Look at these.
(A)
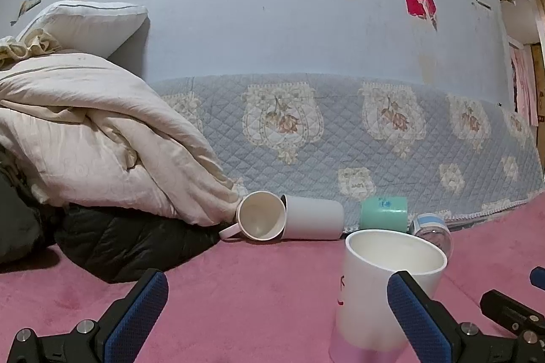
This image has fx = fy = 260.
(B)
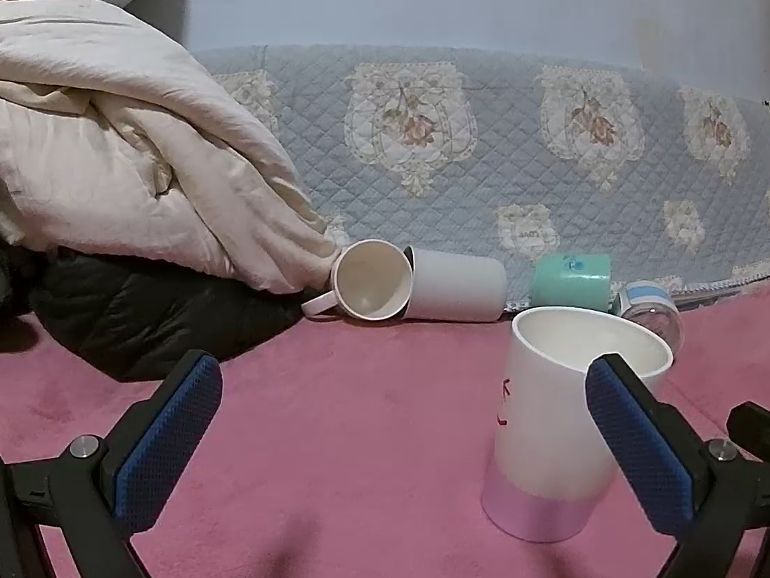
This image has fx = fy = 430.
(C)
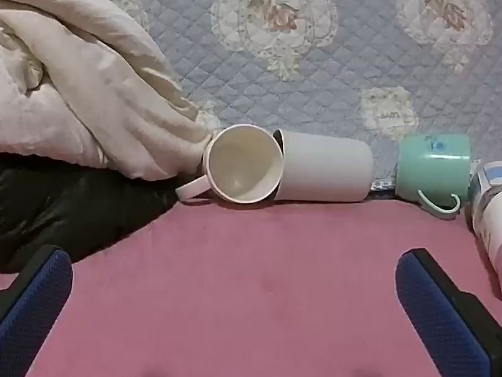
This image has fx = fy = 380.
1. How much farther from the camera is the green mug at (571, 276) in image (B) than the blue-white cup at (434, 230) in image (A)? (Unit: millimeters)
79 millimetres
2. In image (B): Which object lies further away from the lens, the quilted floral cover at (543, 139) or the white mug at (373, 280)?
the quilted floral cover
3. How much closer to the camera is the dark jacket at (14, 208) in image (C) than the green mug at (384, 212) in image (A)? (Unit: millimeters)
174 millimetres
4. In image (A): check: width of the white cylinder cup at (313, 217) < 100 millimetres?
yes
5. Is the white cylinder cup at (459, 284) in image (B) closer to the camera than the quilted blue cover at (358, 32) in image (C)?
yes
